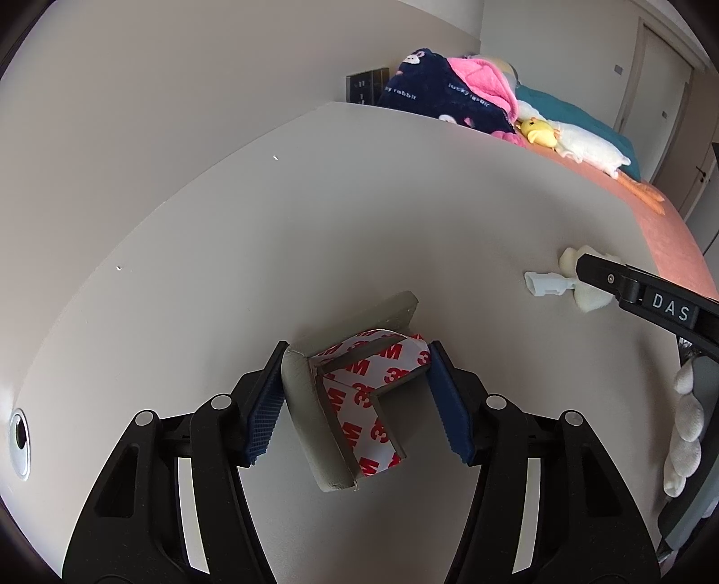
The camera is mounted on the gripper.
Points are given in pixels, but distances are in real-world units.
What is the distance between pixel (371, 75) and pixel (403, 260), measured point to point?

46.5 cm

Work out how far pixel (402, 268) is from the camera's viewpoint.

15.7 cm

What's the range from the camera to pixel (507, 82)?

36.1 cm

